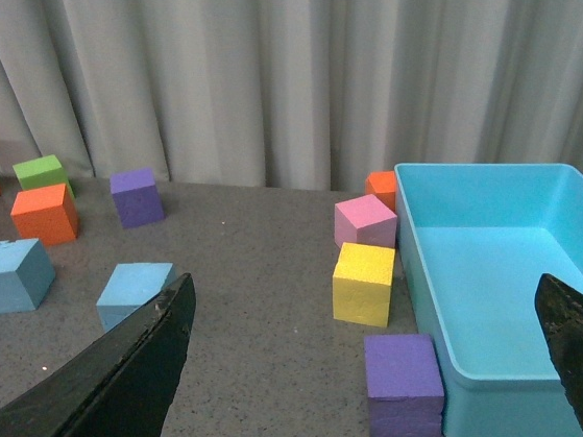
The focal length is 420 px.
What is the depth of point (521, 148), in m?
0.688
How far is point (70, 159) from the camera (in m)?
0.722
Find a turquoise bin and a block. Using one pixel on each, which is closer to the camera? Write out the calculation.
Turquoise bin: at (485, 227), depth ≈ 60.5 cm
Block: at (22, 274), depth ≈ 45.5 cm
Depths: 45.5 < 60.5
Closer: block
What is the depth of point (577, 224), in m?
0.531
